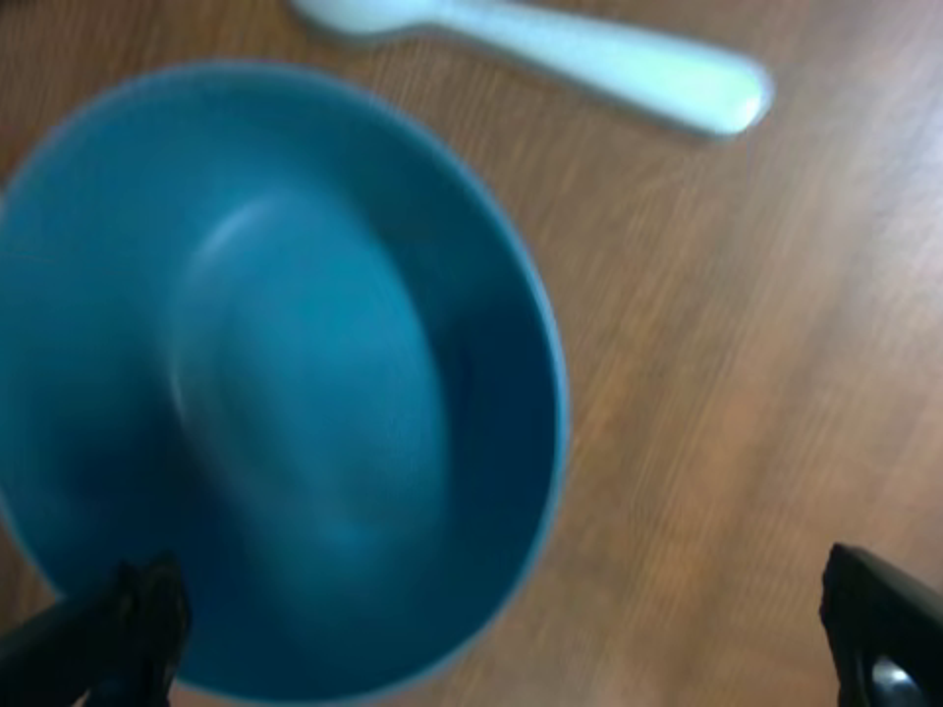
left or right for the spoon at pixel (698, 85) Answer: right
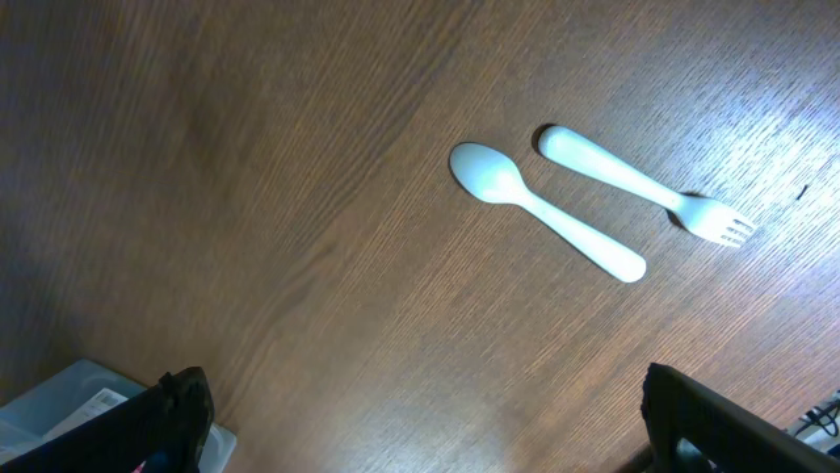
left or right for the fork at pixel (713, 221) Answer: right
